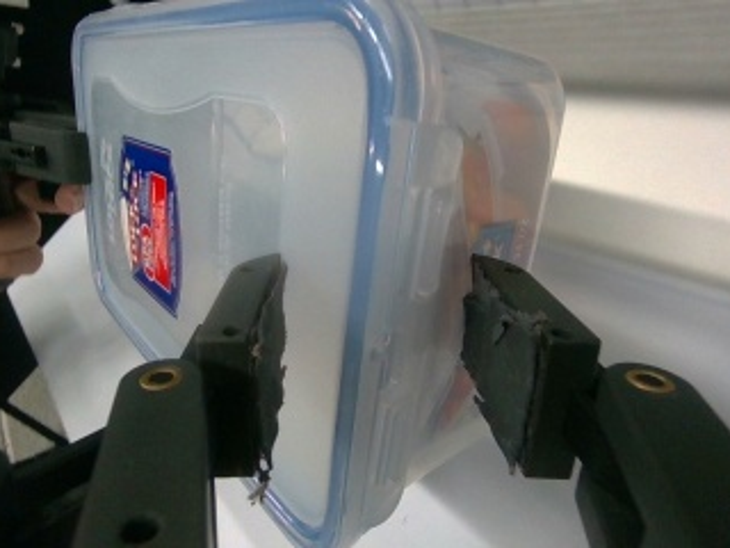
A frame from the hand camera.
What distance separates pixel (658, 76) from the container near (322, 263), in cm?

22.2 centimeters

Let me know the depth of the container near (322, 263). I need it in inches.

3.8 inches

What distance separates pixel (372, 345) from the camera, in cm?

9.2 centimeters

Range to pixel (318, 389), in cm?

10.1 centimeters

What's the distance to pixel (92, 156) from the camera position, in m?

0.216 meters

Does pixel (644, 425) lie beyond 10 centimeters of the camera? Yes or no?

no

